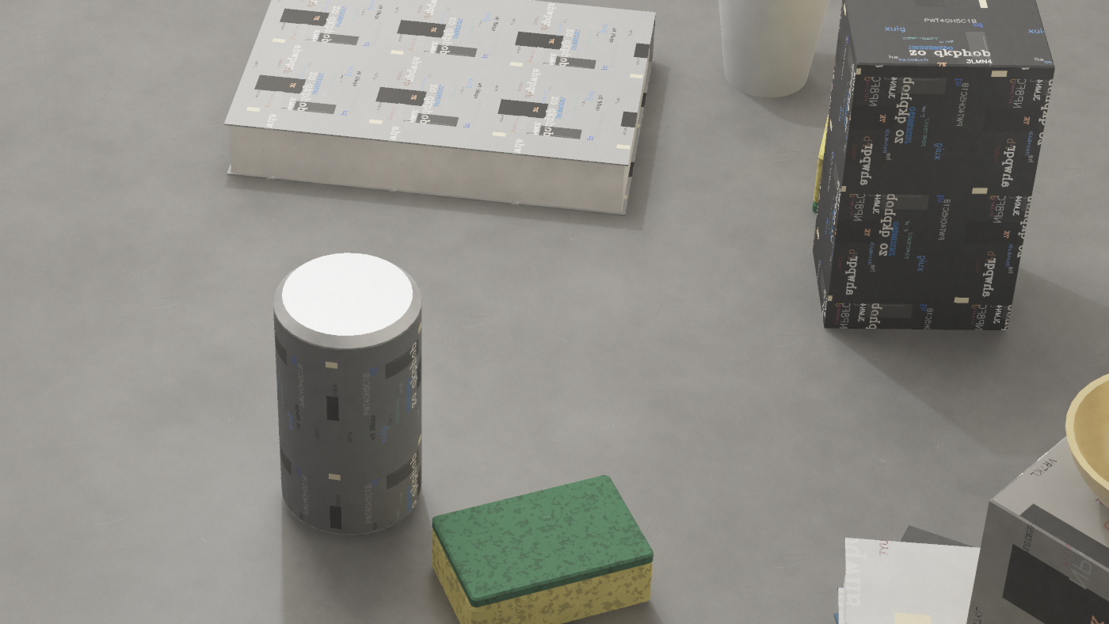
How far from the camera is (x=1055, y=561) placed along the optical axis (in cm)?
102.3

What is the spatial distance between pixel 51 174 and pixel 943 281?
0.483 metres

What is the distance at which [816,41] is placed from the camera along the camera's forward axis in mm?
1527

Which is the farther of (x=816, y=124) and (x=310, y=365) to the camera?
(x=816, y=124)

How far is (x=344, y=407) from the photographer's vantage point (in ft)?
3.930

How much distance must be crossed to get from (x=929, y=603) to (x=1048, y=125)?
1.533 ft

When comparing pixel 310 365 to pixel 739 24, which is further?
pixel 739 24

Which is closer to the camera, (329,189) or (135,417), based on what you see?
(135,417)

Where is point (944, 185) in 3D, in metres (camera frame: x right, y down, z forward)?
(0.192, -0.062, 1.323)

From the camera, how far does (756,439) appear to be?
4.314ft

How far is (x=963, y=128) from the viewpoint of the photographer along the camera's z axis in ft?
4.270

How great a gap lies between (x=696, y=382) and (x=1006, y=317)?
167mm

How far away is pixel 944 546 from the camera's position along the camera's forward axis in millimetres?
1164

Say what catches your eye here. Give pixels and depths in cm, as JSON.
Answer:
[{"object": "book", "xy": [447, 100], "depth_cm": 146.7}, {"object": "can", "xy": [349, 393], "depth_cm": 119.3}]

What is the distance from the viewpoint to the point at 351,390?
1.191 meters

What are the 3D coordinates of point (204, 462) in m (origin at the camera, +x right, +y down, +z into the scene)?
(-0.167, 0.072, 1.290)

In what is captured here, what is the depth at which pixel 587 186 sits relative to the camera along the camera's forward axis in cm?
144.1

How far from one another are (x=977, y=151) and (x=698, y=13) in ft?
1.087
